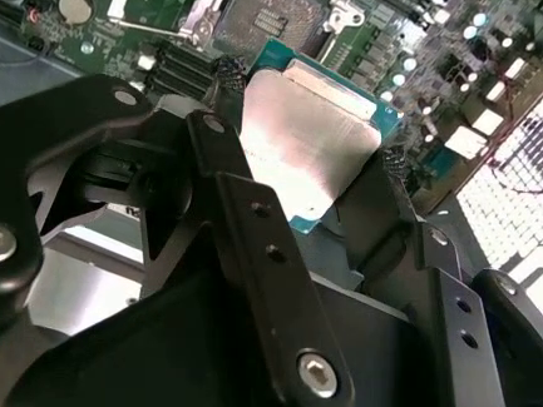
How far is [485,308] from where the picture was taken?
0.108m

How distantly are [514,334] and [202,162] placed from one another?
0.071m

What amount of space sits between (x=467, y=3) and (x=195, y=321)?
0.986ft

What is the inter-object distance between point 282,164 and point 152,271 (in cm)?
6.0

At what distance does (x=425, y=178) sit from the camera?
0.369 metres

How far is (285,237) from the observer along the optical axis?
8.4cm

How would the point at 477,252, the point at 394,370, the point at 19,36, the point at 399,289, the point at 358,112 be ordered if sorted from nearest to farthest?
the point at 394,370 < the point at 399,289 < the point at 358,112 < the point at 477,252 < the point at 19,36

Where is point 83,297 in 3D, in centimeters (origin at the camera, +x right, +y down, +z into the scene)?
(-16.6, 8.3, 44.3)

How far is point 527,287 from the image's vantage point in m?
0.255

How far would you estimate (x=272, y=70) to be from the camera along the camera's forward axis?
13.2 cm

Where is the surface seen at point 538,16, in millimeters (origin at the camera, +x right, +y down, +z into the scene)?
(168, -117, 305)

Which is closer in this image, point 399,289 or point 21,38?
point 399,289

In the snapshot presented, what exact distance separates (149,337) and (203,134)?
0.161 ft

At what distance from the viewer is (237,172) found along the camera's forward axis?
0.097 m

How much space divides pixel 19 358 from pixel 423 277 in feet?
0.241

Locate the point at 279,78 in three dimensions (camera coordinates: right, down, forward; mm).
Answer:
(2, -34, 133)

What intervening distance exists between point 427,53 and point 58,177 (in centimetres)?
28.7

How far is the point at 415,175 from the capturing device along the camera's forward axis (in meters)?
0.369

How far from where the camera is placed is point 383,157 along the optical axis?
0.144 metres

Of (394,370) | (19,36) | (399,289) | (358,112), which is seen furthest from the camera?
(19,36)

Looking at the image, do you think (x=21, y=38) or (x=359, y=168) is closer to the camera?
(x=359, y=168)

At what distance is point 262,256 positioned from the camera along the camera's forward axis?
7.7 cm
